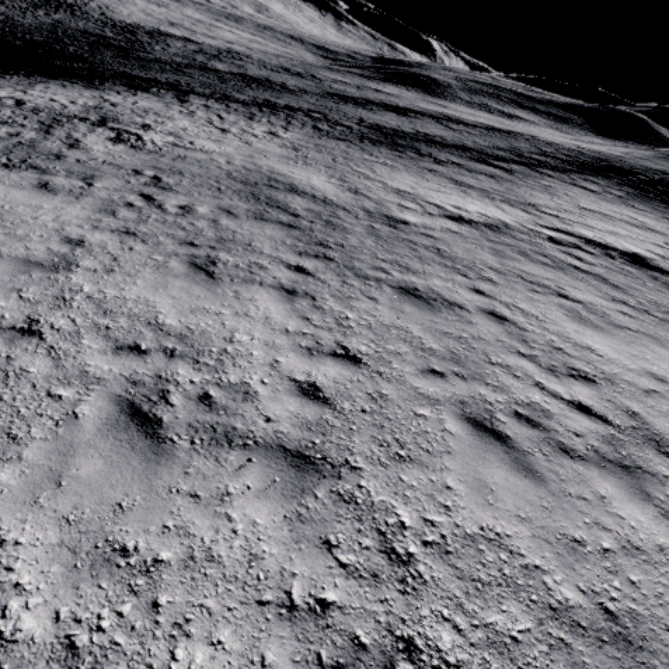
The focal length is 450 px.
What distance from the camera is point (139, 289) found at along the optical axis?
7.52 meters

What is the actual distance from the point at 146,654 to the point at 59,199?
10505 millimetres

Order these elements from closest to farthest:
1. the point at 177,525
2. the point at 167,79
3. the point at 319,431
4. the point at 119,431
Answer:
the point at 177,525 < the point at 119,431 < the point at 319,431 < the point at 167,79

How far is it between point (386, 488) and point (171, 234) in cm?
760

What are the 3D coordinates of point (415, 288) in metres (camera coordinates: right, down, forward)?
(1.79, -1.02, 9.55)

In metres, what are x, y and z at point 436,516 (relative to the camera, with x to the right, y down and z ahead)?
(1.03, 1.78, 4.43)

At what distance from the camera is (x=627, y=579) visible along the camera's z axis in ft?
13.5

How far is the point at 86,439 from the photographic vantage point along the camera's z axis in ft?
15.3

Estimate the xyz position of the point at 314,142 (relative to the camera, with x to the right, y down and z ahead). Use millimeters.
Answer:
(-1097, -11684, 26857)

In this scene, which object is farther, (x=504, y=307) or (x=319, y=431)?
(x=504, y=307)

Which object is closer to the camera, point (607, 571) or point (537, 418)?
point (607, 571)

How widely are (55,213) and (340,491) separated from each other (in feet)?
29.5

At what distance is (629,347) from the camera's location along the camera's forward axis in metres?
8.89

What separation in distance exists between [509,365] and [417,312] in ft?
6.69

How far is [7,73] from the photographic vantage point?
38.0 metres

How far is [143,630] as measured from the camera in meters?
3.29

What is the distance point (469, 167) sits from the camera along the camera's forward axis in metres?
27.1

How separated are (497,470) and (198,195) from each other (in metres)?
11.2

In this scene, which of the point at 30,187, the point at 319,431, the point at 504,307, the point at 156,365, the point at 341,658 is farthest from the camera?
the point at 30,187

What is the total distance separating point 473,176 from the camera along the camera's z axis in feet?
82.8

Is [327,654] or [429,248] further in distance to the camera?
[429,248]

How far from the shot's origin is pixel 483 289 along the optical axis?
33.6 feet

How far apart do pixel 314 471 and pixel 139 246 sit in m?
6.47
